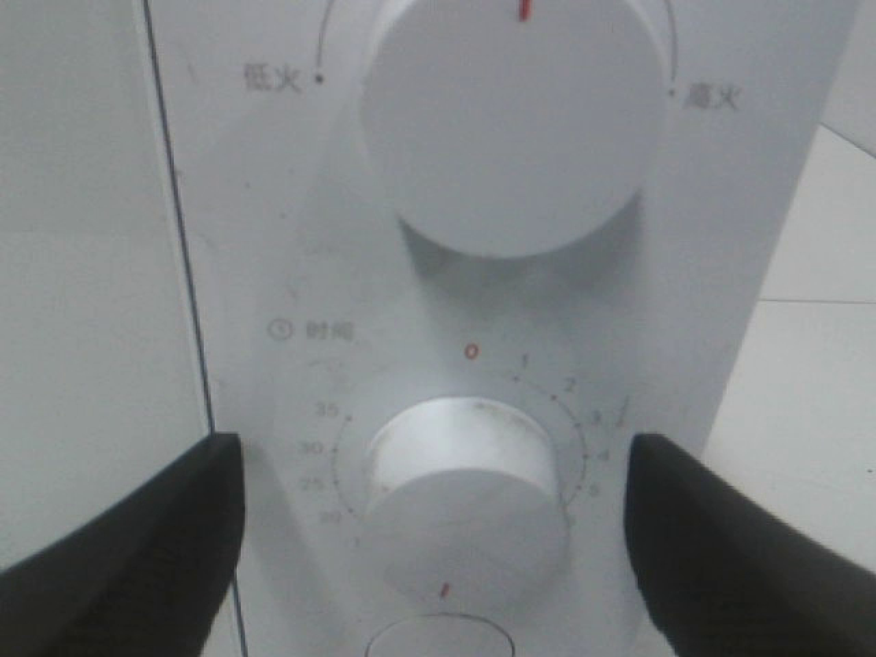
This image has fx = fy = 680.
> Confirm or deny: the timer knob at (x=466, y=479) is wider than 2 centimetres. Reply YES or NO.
YES.
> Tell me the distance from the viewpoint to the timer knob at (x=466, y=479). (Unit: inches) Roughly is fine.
Estimated at 5 inches.
